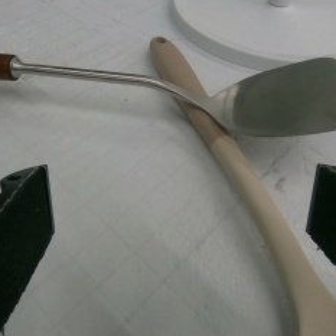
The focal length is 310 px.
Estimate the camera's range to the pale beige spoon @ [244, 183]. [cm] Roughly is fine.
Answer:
17 centimeters
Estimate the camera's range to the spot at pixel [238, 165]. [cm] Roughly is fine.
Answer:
17 centimeters
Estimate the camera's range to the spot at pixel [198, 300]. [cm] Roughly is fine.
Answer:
14 centimeters
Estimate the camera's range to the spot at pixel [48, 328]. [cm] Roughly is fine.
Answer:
13 centimeters
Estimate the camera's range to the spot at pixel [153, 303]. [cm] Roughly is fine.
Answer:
14 centimeters
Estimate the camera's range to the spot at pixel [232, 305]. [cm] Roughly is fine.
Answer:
14 centimeters
